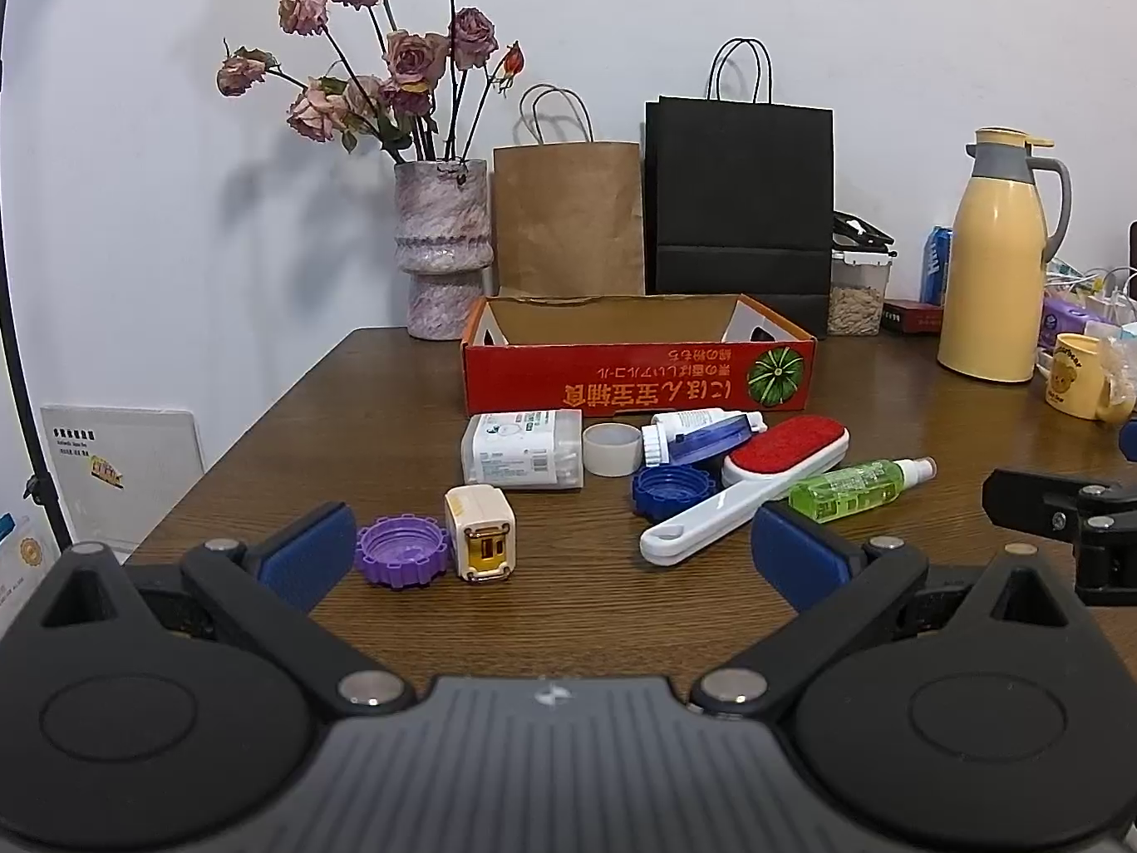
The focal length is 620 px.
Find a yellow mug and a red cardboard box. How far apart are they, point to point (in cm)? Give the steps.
Yellow mug: pixel (1078, 382), depth ≈ 49.8 cm
Red cardboard box: pixel (657, 352), depth ≈ 54.1 cm
Difference across the image ≈ 48.3 cm
Depth difference = 54.1 - 49.8 = 4.3 cm
Straight-line distance = sqrt(difference across the image^2 + depth difference^2) = sqrt(48.3^2 + 4.3^2) = 48.5 cm
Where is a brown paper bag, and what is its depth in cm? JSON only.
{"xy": [565, 202], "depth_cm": 82.6}
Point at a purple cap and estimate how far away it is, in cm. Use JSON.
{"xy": [399, 551], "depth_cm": 32.3}
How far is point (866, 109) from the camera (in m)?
0.849
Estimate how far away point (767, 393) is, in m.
0.559
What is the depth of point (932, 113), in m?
0.848
